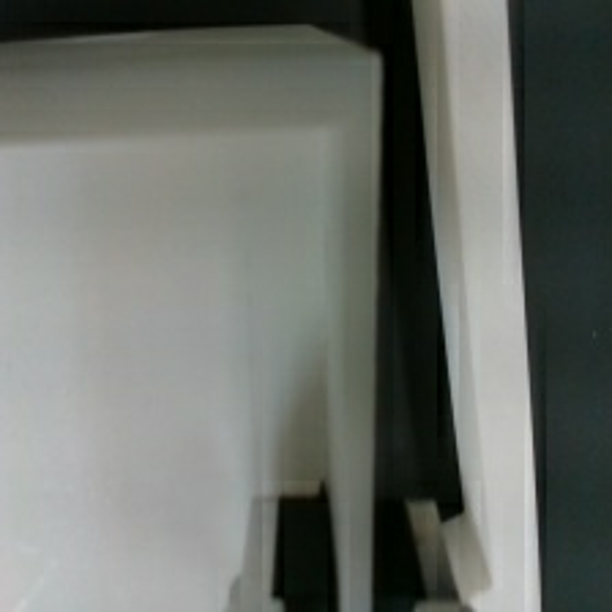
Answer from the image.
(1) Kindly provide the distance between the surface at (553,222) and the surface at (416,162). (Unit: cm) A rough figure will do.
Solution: 6 centimetres.
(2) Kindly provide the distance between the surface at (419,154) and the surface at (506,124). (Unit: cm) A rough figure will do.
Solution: 3 centimetres.
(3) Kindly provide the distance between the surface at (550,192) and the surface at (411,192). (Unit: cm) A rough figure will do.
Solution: 6 centimetres.
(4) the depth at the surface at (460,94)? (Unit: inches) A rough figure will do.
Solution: 6 inches.
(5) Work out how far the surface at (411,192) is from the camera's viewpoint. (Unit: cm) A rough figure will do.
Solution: 17 centimetres.
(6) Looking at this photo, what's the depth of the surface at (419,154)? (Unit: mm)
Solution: 170 millimetres.
